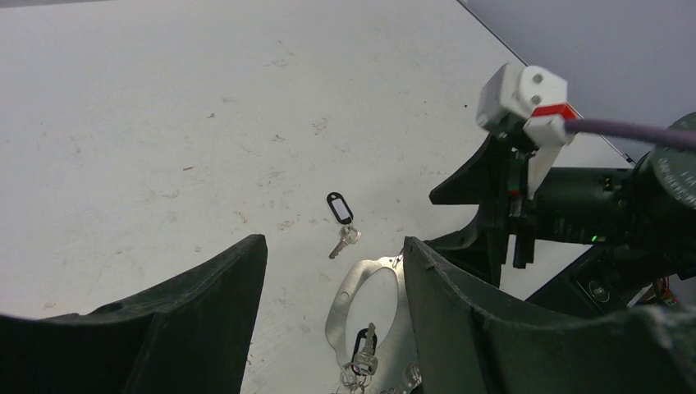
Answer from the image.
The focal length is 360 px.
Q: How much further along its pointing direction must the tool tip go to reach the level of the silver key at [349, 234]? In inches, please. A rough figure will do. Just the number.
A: 7
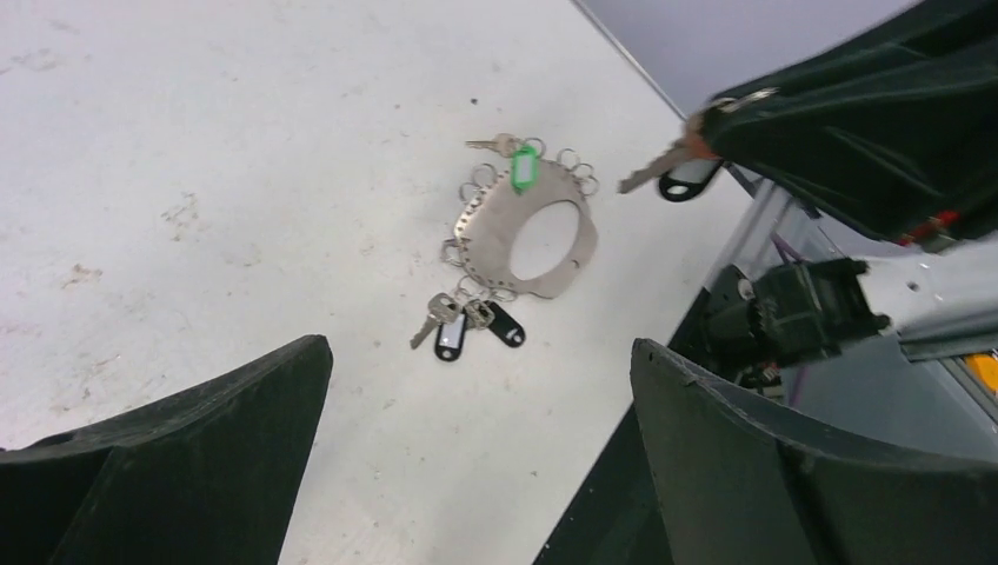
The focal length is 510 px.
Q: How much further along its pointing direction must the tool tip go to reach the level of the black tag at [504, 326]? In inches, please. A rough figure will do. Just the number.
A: 6
